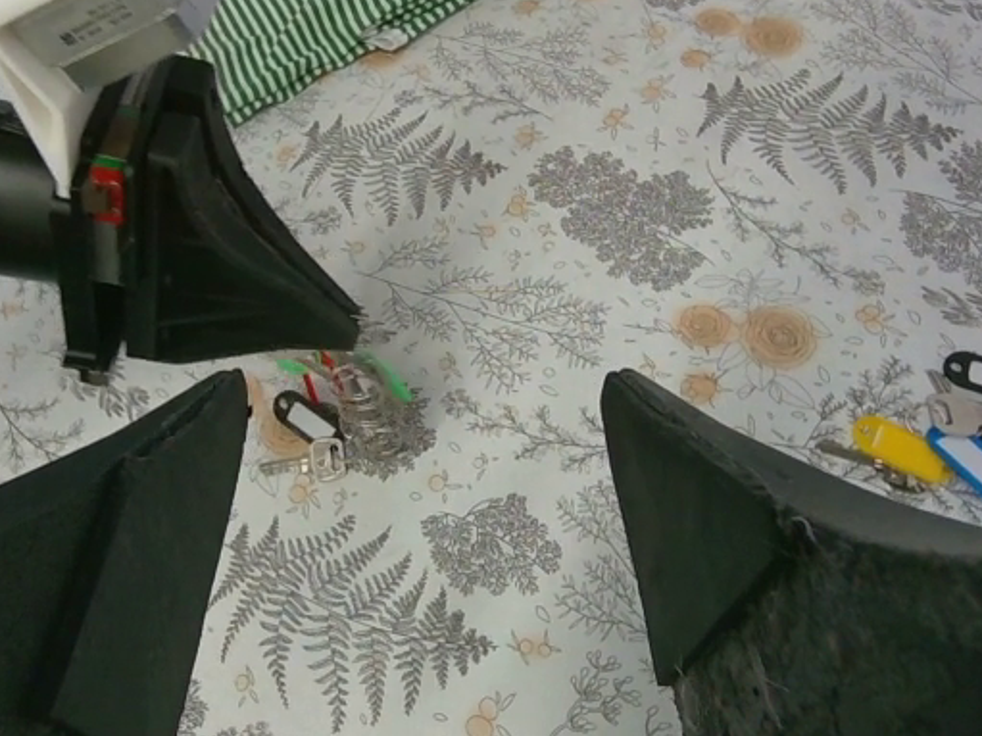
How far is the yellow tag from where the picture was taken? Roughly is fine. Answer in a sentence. I'd estimate 385 millimeters.
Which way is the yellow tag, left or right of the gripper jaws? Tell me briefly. Right, no doubt.
